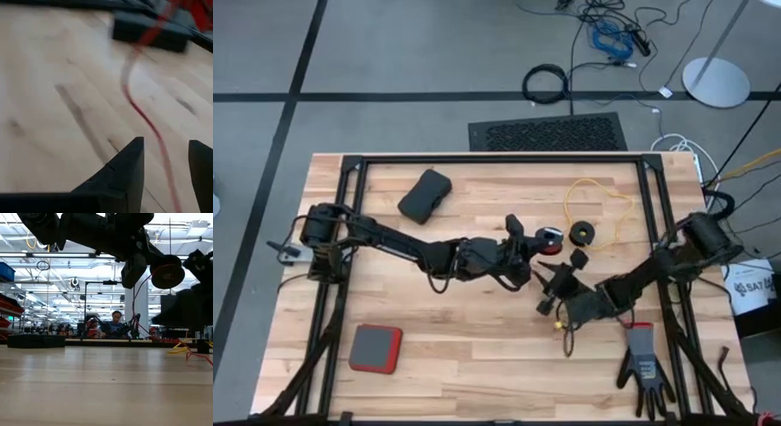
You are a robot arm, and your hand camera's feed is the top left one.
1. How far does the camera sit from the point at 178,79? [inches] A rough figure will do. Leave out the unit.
13
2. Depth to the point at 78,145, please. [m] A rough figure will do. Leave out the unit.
0.19
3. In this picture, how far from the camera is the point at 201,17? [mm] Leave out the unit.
2775
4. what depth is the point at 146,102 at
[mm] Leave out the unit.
259
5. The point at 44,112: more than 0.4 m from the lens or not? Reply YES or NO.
NO
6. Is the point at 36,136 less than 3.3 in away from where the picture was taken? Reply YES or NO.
NO
